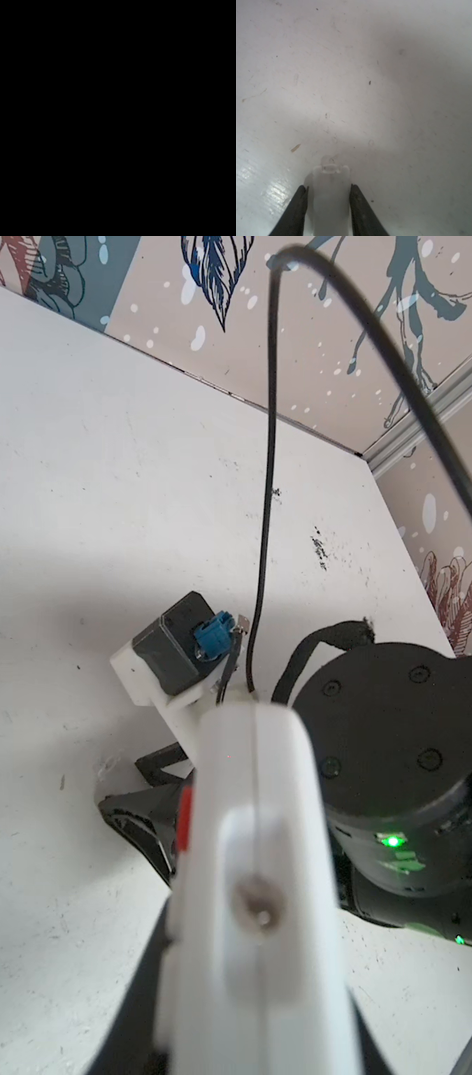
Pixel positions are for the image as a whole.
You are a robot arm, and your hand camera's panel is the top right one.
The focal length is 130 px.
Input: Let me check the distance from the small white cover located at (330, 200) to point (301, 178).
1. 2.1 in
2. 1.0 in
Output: 2
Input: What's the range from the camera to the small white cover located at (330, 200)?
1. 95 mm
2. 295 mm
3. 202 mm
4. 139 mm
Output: 1
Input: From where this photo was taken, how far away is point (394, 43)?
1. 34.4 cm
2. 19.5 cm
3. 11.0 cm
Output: 3
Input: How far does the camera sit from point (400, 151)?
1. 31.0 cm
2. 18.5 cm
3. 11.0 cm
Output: 3
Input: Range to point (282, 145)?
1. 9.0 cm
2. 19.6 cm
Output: 1
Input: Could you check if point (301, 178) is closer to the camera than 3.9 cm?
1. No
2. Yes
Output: 1
